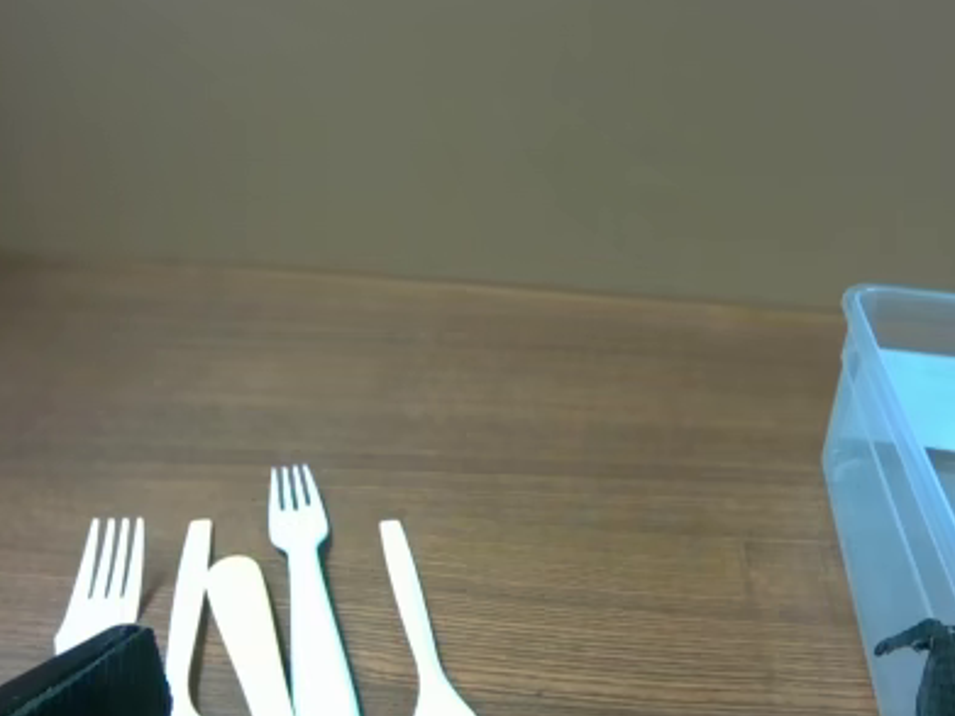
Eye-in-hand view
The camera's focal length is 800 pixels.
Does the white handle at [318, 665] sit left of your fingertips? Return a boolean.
true
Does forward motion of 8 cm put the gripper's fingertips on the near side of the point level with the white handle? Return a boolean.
true
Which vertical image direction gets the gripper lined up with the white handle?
down
